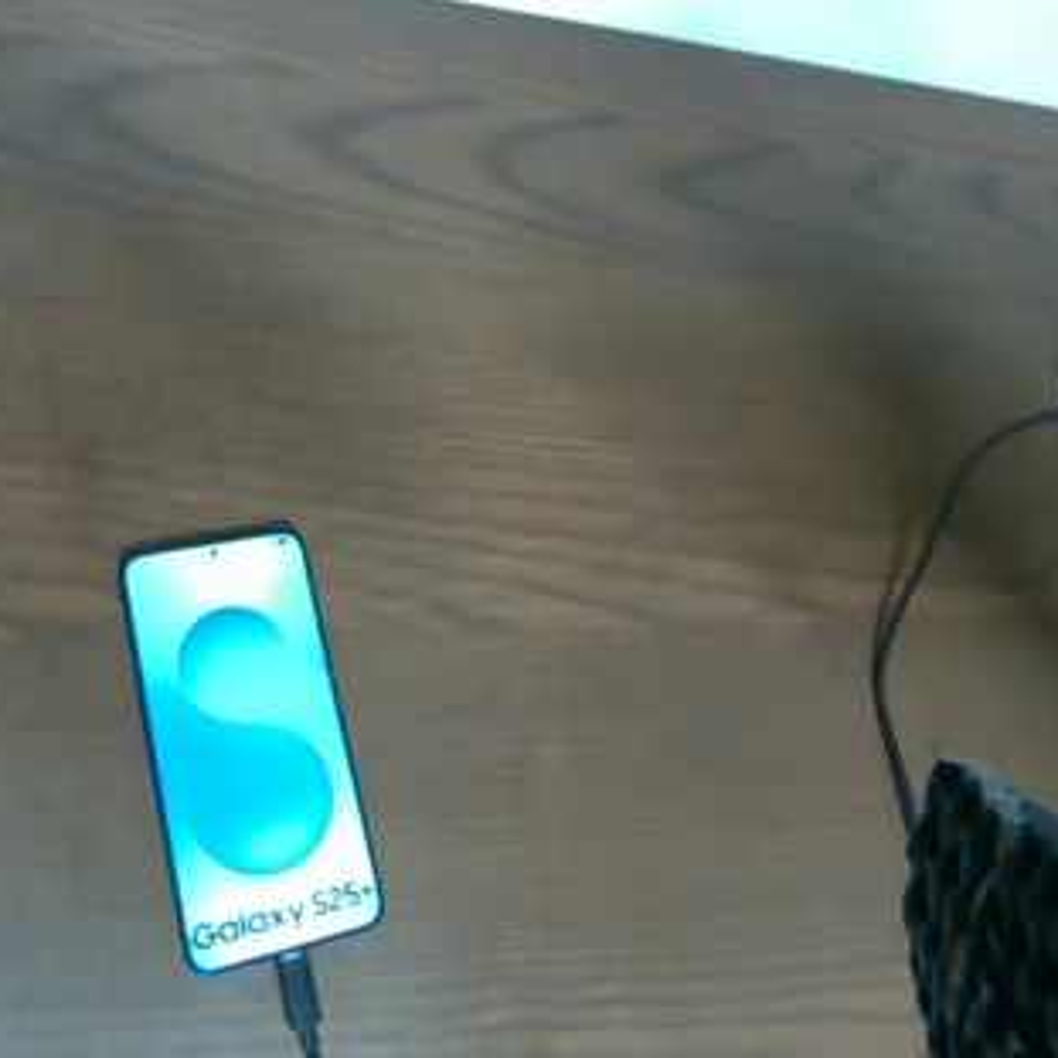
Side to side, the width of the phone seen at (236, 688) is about 7.3 cm.
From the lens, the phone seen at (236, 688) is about 43.2 cm away.
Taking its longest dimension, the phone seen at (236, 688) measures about 15.9 cm.
